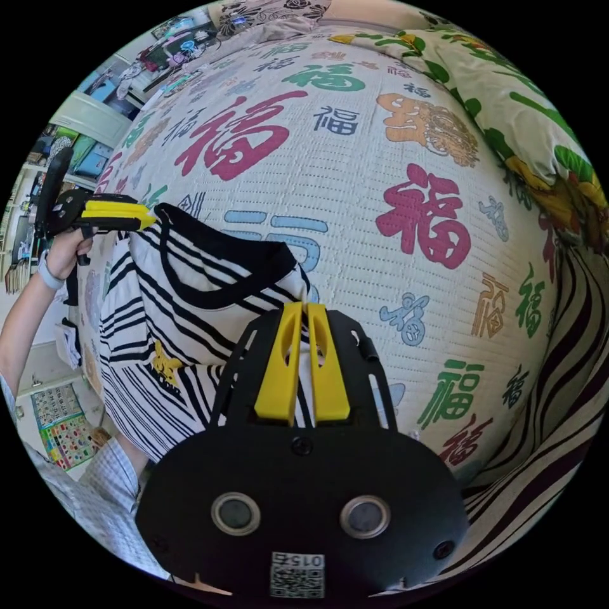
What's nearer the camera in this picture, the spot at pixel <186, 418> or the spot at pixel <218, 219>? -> the spot at pixel <218, 219>
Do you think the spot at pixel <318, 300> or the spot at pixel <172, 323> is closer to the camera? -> It looks like the spot at pixel <318, 300> is nearer.
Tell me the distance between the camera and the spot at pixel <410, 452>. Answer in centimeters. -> Maybe 3.9 centimetres.
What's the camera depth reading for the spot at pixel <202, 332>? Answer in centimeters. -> It's 18.0 centimetres away.
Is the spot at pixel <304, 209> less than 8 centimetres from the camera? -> No.
